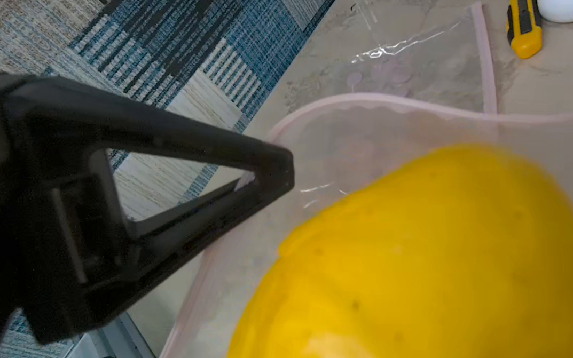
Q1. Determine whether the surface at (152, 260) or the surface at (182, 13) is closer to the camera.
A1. the surface at (152, 260)

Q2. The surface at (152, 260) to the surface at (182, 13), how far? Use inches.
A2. approx. 24 inches

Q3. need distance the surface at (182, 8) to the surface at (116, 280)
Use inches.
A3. approx. 24 inches

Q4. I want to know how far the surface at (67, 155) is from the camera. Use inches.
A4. approx. 4 inches

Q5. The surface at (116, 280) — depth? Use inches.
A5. approx. 5 inches

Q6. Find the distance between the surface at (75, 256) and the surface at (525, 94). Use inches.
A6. approx. 16 inches

